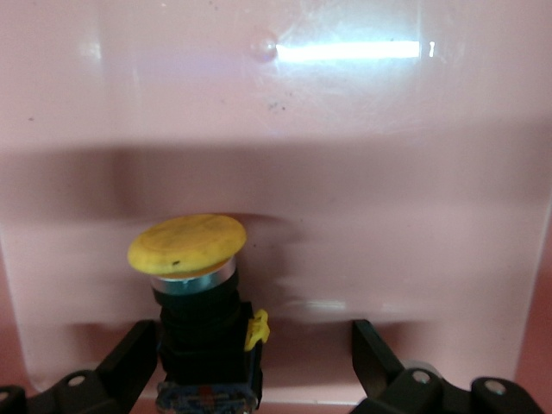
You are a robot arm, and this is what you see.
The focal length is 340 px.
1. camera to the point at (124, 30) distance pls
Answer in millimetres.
Approx. 115 mm.
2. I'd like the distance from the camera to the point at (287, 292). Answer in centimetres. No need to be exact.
Approx. 14 cm.
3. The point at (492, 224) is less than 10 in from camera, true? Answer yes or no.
Yes.
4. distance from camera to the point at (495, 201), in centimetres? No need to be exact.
Approx. 12 cm.
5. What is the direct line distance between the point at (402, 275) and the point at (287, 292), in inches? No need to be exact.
Approx. 2 in.
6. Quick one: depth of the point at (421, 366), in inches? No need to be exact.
Approx. 5 in.
